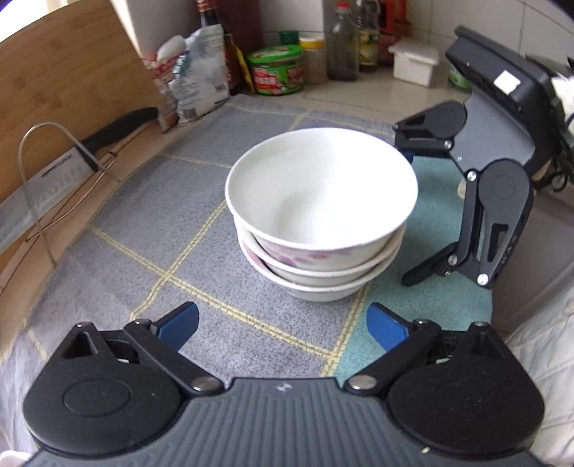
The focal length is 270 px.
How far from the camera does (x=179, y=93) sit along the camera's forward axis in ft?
1.22

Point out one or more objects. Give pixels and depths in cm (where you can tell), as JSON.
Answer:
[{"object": "wire rack", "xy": [22, 160]}, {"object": "green tub", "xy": [276, 72], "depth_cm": 40.7}, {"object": "bamboo cutting board", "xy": [72, 83]}, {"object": "grey checked cloth", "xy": [151, 201], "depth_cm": 29.2}]

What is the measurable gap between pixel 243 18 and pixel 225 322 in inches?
21.48

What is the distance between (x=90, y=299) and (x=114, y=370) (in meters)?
0.22

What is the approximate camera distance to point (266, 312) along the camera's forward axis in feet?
0.66

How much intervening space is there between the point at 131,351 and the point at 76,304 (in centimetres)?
20.5

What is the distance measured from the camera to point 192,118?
1.352 feet

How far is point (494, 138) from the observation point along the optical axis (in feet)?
0.46

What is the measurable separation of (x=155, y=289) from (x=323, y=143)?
0.615ft

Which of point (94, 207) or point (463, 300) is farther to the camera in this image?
point (94, 207)

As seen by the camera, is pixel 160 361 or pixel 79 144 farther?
pixel 79 144

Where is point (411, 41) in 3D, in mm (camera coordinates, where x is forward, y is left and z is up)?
(519, -350, 549)

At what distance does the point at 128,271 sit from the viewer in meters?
0.23

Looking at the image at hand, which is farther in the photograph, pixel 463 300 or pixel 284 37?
pixel 284 37

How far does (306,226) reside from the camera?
194 mm

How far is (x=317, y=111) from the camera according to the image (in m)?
0.39

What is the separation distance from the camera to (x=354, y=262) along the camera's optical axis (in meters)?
0.13

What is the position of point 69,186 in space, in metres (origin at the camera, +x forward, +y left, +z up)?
(0.250, 0.266, 0.068)
